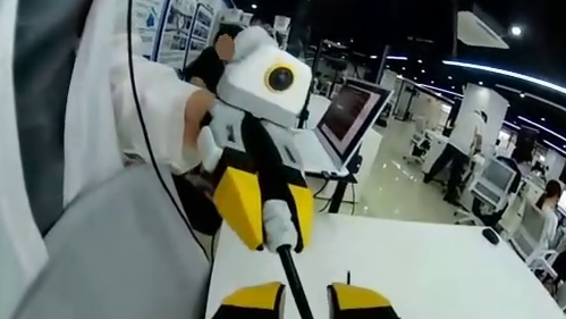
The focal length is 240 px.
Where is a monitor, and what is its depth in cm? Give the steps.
Position in the image: (353, 111)
Edges: (329, 149), (372, 83)
Apparent size = √((372 − 329)² + (149 − 83)²) = 79 px
True size ≈ 23.2 cm
Depth = focal length × true size ÷ apparent size = 240 × 23.2 ÷ 79 = 70.5 cm
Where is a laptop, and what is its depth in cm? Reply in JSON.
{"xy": [326, 148], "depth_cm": 72.2}
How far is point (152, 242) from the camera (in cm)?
26.3
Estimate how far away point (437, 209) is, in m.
2.85
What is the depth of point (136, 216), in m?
0.24
